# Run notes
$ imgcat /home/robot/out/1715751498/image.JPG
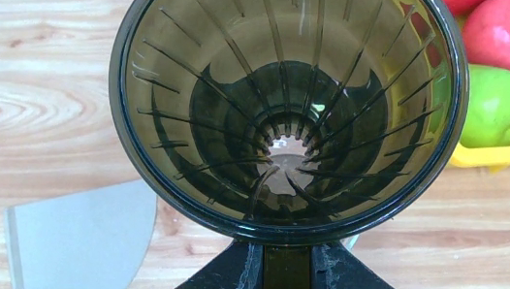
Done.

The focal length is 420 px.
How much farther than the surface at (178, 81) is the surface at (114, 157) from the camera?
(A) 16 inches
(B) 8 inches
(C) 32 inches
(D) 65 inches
B
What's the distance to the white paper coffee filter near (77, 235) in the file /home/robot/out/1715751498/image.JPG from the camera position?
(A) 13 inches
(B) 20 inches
A
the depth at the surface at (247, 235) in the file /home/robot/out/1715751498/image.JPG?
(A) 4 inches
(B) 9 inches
A
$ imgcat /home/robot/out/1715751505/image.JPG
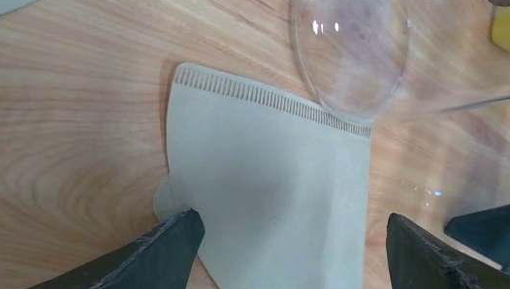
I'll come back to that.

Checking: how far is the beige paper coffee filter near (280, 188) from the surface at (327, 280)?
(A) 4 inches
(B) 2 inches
B
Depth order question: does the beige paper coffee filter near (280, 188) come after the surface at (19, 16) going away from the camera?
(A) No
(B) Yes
B
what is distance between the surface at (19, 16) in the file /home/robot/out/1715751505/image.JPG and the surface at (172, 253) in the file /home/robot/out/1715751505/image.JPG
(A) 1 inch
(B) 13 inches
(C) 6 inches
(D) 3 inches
D
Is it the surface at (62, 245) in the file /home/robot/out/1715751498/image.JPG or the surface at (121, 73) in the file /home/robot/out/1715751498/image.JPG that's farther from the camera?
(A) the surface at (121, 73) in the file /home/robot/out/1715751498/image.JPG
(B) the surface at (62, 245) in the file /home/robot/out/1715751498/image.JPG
B
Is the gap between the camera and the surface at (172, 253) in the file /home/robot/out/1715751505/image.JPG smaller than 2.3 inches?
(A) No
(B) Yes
A
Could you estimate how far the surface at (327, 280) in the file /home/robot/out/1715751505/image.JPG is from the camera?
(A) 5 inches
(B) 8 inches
B
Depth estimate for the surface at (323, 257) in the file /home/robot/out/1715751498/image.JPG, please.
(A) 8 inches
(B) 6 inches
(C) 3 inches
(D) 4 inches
D
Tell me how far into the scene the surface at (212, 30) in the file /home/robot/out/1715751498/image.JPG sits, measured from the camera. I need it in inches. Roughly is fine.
6 inches
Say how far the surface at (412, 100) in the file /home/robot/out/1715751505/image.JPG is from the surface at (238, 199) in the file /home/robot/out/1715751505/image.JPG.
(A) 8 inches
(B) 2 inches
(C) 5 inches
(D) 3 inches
C
